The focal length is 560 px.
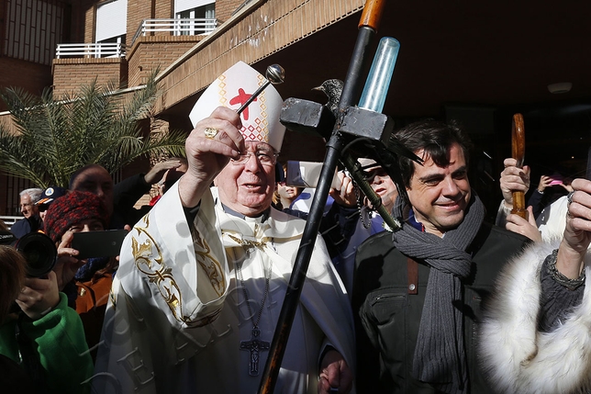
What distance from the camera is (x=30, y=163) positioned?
10.0 meters

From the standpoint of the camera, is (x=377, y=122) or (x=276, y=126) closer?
(x=377, y=122)

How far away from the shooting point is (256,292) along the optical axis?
2359mm

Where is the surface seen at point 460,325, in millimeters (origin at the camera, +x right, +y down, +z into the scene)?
(626, 489, 2125)

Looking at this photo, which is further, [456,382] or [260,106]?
[260,106]

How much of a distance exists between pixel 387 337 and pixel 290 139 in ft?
27.7

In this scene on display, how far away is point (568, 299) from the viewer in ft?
5.53

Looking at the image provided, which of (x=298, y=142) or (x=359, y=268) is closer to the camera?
(x=359, y=268)

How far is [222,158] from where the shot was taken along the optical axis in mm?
1631

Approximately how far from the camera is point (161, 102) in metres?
11.4

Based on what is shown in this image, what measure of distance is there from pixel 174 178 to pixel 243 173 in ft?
8.02

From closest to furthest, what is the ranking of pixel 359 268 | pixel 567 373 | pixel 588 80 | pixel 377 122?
pixel 377 122
pixel 567 373
pixel 359 268
pixel 588 80

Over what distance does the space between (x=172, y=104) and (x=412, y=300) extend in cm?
928

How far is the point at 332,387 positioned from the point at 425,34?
16.1 ft

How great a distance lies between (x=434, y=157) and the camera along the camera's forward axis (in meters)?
2.36

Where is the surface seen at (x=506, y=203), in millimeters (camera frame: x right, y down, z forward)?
(1159, 35, 3074)

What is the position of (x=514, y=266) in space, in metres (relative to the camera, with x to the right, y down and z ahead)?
(0.74, 0.24, 1.89)

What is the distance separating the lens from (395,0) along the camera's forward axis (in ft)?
17.3

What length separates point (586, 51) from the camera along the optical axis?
667cm

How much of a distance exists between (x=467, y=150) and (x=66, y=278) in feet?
5.87

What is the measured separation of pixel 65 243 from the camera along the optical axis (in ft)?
7.55

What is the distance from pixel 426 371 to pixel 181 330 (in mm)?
923

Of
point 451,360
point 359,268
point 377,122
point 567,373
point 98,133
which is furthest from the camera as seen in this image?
point 98,133
